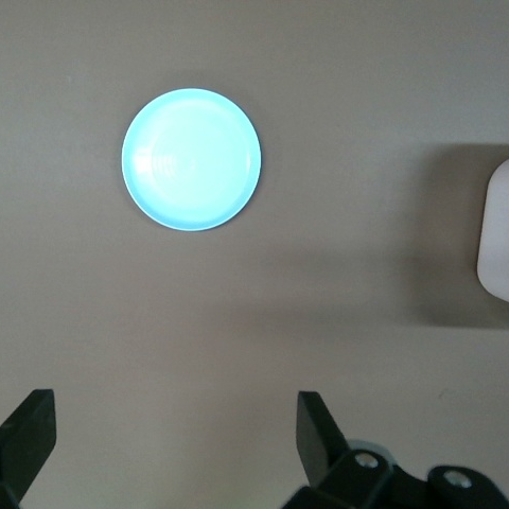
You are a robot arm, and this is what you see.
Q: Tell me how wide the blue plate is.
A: 18.5 cm
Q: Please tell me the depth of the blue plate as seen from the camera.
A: 55.8 cm
